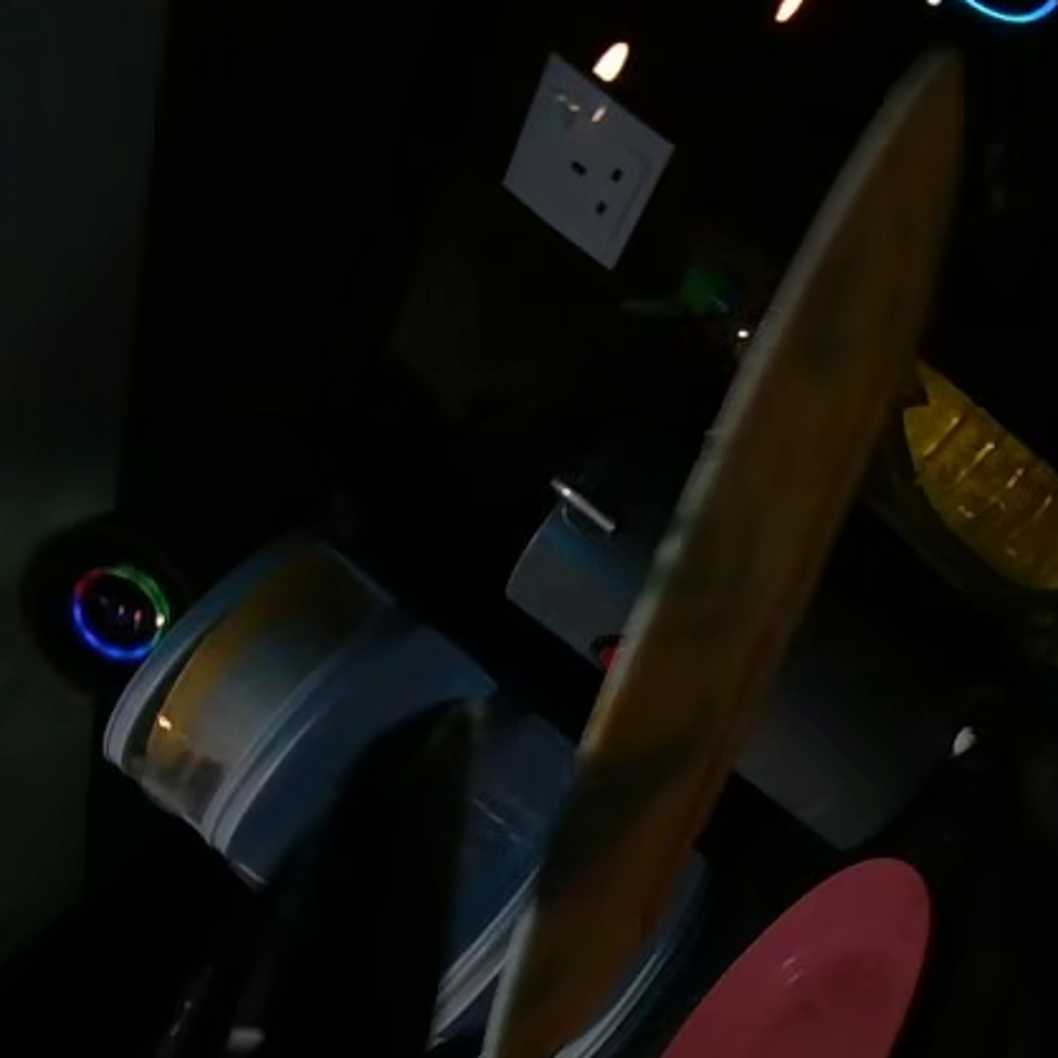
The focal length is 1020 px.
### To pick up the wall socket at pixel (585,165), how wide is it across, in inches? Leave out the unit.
3.1

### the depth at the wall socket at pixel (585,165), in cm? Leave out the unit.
55.1

